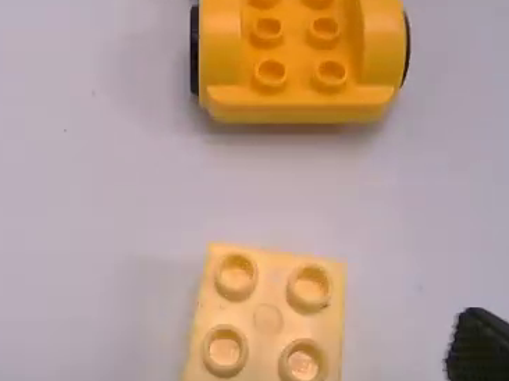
<question>Align with the pale block: left or right? Tell me briefly.</question>
<answer>The pale block? right.</answer>
<question>distance camera the pale block
Tell me briefly.</question>
<answer>Roughly 3.9 inches.</answer>
<question>For alignment with the pale block, how much vertical motion in the tool frame does the gripper need? Answer in a sentence.</question>
<answer>It's 0.3 inches down.</answer>
